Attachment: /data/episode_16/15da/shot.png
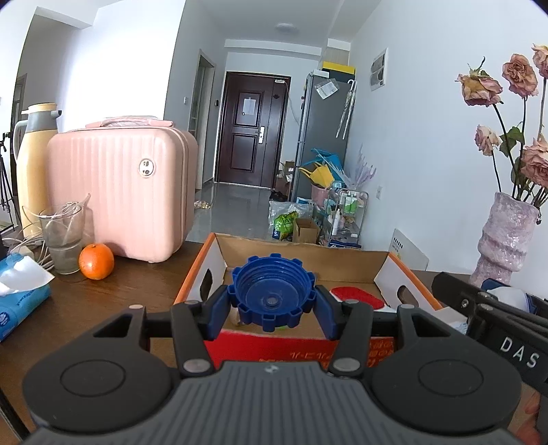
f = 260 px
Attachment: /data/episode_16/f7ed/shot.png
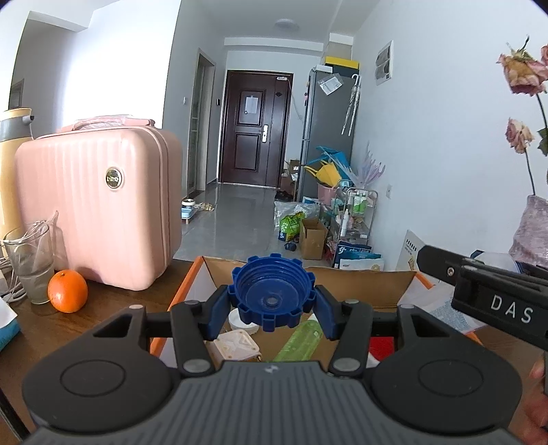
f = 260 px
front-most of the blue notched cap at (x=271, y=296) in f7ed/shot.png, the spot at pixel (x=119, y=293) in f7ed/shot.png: the blue notched cap at (x=271, y=296) in f7ed/shot.png
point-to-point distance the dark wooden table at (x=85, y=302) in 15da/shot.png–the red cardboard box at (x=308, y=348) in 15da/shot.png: 1.0 ft
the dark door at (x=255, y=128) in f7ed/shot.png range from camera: 14.1 ft
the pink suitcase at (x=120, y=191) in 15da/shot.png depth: 1.2 ft
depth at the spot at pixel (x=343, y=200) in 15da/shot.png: 6.2 ft
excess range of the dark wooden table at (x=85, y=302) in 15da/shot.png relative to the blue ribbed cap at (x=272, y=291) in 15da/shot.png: 0.5 ft
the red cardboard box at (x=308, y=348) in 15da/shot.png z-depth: 0.7 ft
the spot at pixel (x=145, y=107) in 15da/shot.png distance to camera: 7.4 ft
